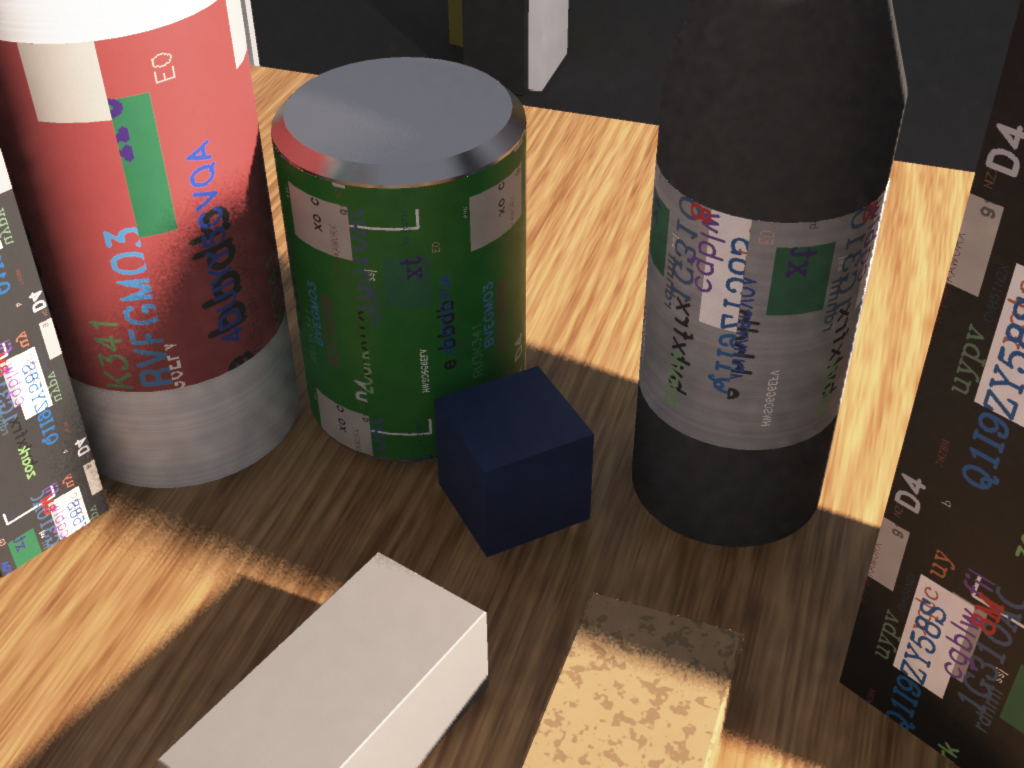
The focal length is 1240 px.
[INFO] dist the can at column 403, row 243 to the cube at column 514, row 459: 6.8 cm
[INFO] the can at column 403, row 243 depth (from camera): 34.6 cm
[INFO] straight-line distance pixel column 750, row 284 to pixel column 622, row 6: 204.9 cm
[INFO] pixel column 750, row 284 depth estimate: 31.5 cm
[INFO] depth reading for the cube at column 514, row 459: 35.4 cm
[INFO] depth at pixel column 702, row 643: 32.2 cm
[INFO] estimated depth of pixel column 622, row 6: 225.0 cm
